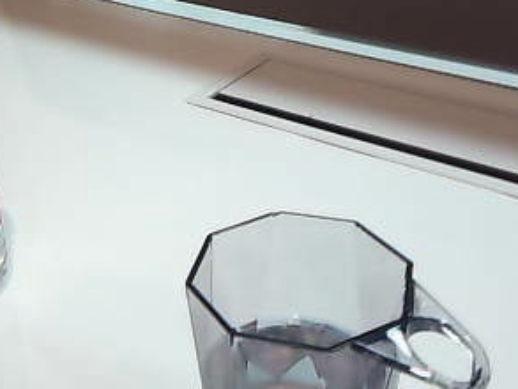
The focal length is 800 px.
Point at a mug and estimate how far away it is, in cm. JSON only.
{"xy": [312, 313], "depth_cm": 33.9}
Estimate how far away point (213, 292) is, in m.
0.313
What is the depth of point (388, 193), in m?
0.521
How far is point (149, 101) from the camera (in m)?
0.658
